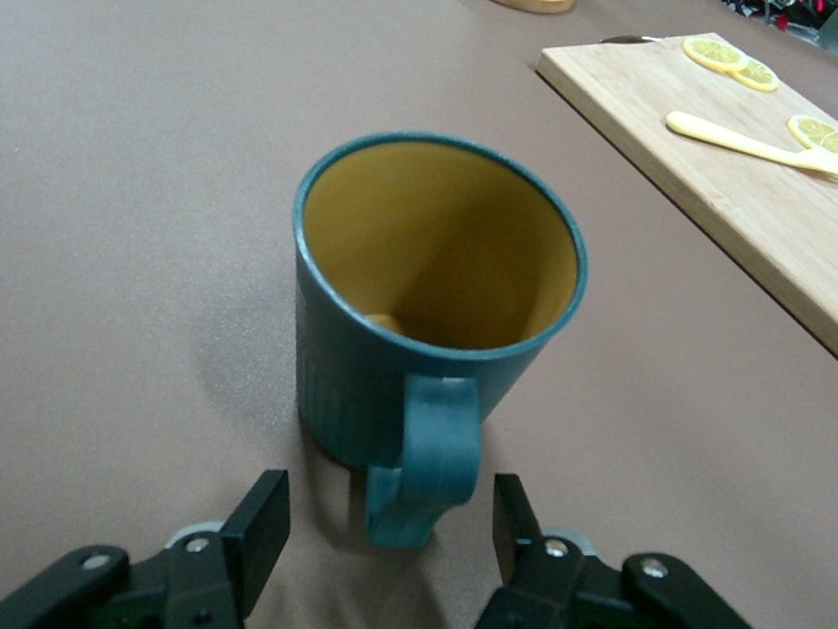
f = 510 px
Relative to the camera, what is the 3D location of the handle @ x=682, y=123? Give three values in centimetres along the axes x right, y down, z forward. 18.7, -14.1, 36.2
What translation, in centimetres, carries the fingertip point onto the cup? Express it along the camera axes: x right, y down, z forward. 1.8, -8.5, 3.6
